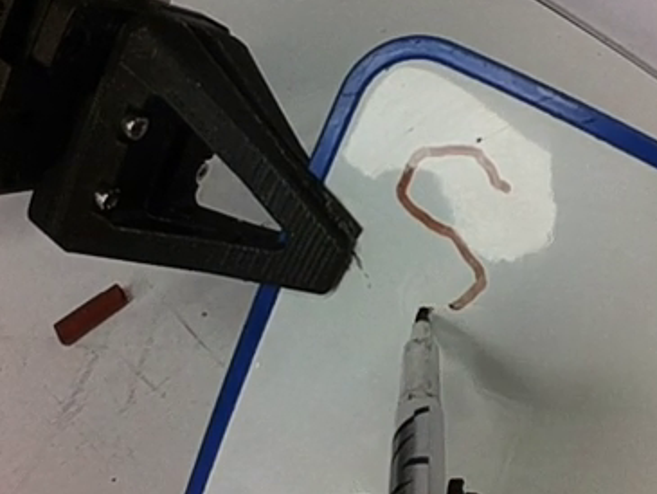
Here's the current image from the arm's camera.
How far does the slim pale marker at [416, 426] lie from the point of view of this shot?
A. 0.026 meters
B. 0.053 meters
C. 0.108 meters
C
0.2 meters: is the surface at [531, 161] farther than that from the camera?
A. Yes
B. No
B
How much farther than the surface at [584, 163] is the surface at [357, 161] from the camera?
0.021 meters.
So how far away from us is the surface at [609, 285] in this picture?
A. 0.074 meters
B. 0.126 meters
B
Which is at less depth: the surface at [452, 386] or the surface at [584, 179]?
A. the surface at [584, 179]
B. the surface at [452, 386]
A
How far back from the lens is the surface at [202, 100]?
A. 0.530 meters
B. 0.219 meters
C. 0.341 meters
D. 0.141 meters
D
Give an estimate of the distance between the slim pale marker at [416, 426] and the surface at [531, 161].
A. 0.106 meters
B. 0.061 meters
B
